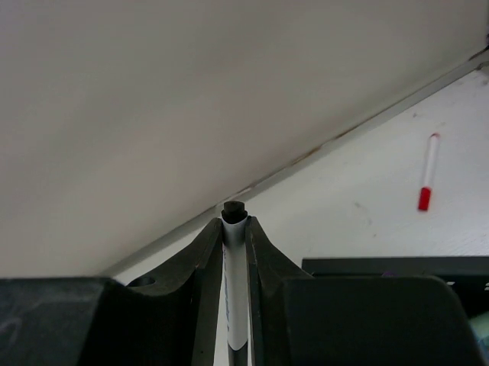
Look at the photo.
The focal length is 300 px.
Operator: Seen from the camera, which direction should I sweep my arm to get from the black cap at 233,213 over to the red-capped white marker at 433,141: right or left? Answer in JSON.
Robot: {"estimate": "right"}
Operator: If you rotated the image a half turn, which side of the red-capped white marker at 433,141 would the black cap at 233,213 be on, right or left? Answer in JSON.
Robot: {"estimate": "right"}
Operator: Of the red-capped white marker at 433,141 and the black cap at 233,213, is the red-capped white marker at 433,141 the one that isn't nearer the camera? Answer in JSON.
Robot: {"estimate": "yes"}
